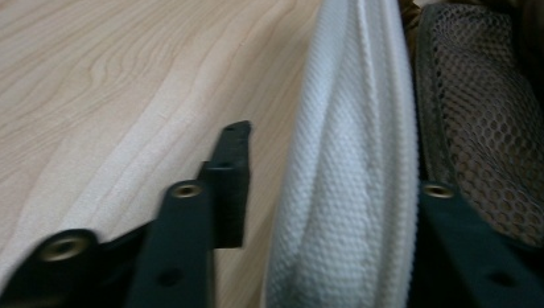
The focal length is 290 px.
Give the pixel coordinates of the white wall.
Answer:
[350, 160]

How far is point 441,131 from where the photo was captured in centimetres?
12.2

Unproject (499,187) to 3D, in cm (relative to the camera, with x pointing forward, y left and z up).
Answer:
(10.4, -8.4, -1.2)

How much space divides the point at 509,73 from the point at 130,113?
0.627 ft

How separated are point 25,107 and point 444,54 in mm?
211

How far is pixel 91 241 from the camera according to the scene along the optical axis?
63 millimetres

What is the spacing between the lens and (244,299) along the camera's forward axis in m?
0.119

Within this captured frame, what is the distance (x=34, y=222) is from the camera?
115 millimetres

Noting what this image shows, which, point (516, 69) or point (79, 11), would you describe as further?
point (79, 11)

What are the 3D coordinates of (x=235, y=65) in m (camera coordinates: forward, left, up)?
(0.187, 0.024, 0.058)

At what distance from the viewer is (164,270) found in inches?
2.05

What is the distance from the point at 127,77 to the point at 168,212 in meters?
0.124

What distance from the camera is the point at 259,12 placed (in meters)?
0.224

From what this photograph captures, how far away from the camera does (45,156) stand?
0.424 ft

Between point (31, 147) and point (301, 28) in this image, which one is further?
point (301, 28)

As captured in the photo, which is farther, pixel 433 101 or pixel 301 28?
pixel 301 28

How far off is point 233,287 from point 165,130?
8.5 centimetres

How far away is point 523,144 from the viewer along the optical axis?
0.370ft
